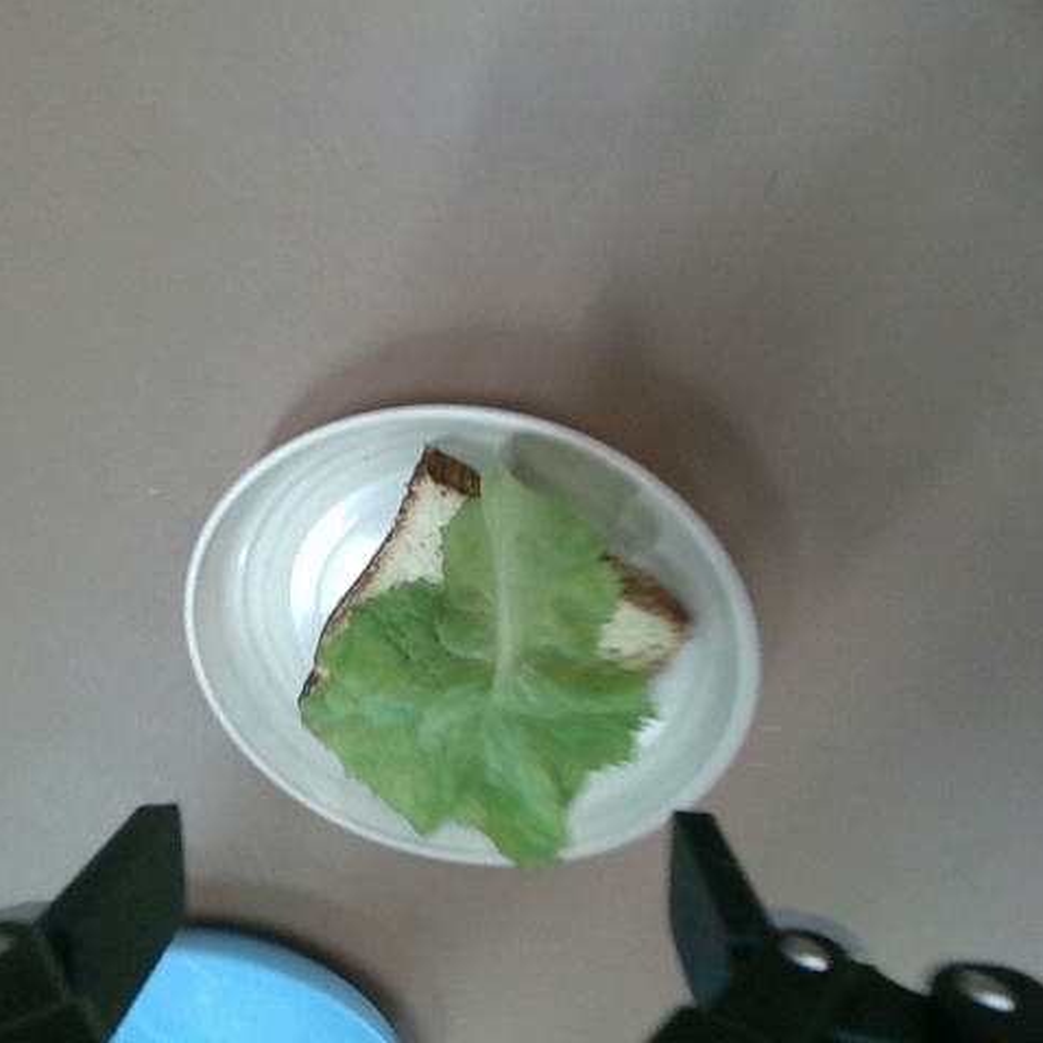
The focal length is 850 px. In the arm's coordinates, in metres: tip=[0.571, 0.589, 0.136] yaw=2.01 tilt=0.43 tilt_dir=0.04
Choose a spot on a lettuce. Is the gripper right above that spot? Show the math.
Lettuce: at (485, 697)
Spot straight below the gripper: (499, 590)
Offset right in the image ≈ -0.002 m
Offset up in the image ≈ -0.028 m
Image right, in the arm's axes = (cos(yaw), sin(yaw)) = (cos(2.01), sin(2.01)) = (-0.425, 0.905)
Image up, in the arm's axes = (-sin(yaw), cos(yaw)) = (-0.905, -0.425)
Move = offset right × image right + offset up × image up = -0.002 × (-0.425, 0.905) + (-0.028) × (-0.905, -0.425) = (0.026, 0.010) m
Target = tip + move = (0.571, 0.589) + (0.026, 0.010) = (0.597, 0.599) m
Distance to move = √(0.026² + 0.010²) = 0.028 m
Lined up (within 0.02 m)? 0.028 ≥ 0.02, so no
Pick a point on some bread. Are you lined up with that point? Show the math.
Bread: at (420, 531)
Spot straight below the gripper: (499, 590)
Offset right in the image ≈ -0.033 m
Offset up in the image ≈ -0.006 m (as if seen from straight overhead; perspective puts the point's pixel above the landing spot)
Image right, in the arm's axes = (cos(yaw), sin(yaw)) = (cos(2.01), sin(2.01)) = (-0.425, 0.905)
Image up, in the arm's axes = (-sin(yaw), cos(yaw)) = (-0.905, -0.425)
Move = offset right × image right + offset up × image up = -0.033 × (-0.425, 0.905) + (-0.006) × (-0.905, -0.425) = (0.019, -0.027) m
Target = tip + move = (0.571, 0.589) + (0.019, -0.027) = (0.590, 0.562) m
Distance to move = √(0.019² + (-0.027)²) = 0.033 m
Lined up (within 0.02 m)? 0.033 ≥ 0.02, so no
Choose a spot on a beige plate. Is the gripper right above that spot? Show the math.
Beige plate: at (254, 627)
Spot straight below the gripper: (499, 590)
Offset right in the image ≈ -0.099 m
Offset up in the image ≈ -0.054 m
Image right, in the arm's axes = (cos(yaw), sin(yaw)) = (cos(2.01), sin(2.01)) = (-0.425, 0.905)
Image up, in the arm's axes = (-sin(yaw), cos(yaw)) = (-0.905, -0.425)
Move = offset right × image right + offset up × image up = -0.099 × (-0.425, 0.905) + (-0.054) × (-0.905, -0.425) = (0.091, -0.067) m
Target = tip + move = (0.571, 0.589) + (0.091, -0.067) = (0.662, 0.522) m
Distance to move = √(0.091² + (-0.067)²) = 0.113 m
Lined up (within 0.02 m)? 0.113 ≥ 0.02, so no
